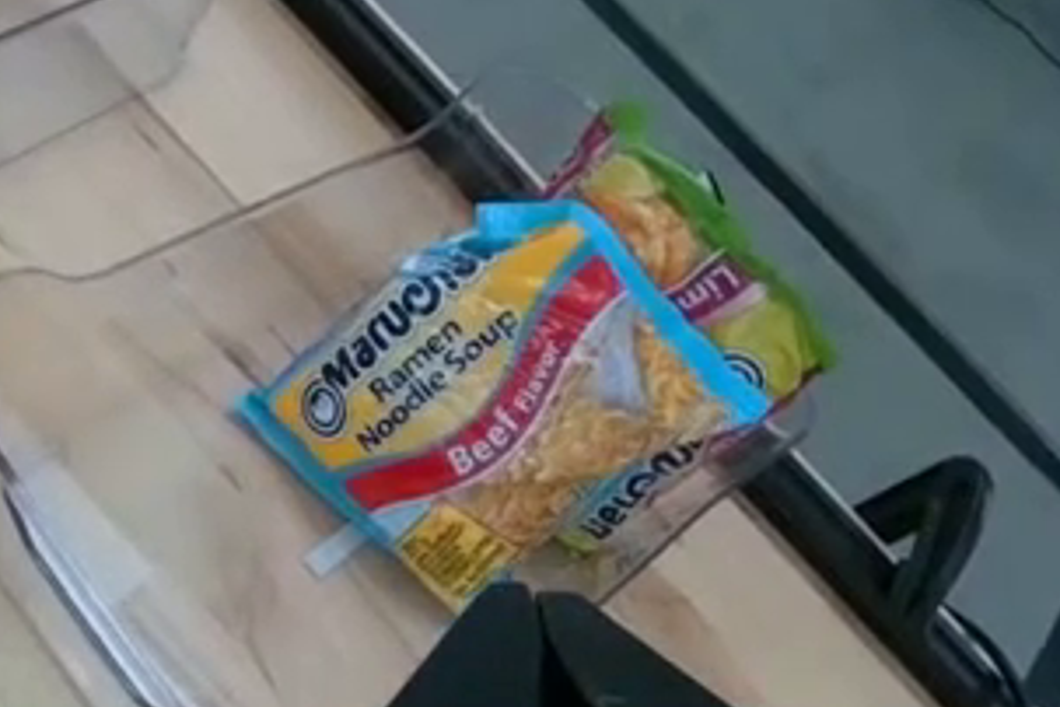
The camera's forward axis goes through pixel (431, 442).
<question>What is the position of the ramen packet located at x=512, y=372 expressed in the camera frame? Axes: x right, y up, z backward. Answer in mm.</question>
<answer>[27, 23, -368]</answer>
